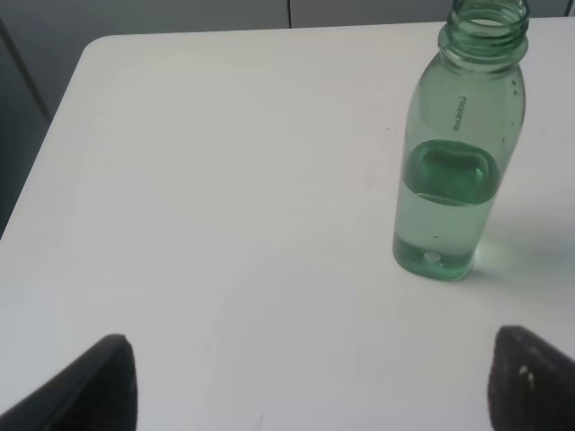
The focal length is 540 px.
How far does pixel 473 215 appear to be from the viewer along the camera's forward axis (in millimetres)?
367

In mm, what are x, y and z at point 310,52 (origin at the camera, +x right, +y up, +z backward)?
(27, 185, -632)

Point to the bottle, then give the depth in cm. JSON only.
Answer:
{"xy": [454, 162], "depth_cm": 33.4}

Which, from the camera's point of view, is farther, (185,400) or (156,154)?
(156,154)

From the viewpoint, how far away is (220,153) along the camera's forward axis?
1.756 ft

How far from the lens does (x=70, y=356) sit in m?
0.406

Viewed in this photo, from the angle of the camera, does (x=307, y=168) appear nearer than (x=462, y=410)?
No

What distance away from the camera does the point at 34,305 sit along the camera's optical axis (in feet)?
1.430

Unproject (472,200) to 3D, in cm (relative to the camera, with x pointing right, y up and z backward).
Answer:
(11.9, 0.8, -35.3)

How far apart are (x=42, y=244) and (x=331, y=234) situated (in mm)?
249

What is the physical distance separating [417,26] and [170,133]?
0.321 metres

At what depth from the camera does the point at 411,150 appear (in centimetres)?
35.2

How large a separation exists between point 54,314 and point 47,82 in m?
0.585

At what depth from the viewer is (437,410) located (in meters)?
0.364

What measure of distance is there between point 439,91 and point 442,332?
0.180 m

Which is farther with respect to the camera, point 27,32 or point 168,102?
point 27,32

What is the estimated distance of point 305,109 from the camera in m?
0.569

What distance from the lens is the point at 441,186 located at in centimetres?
35.1
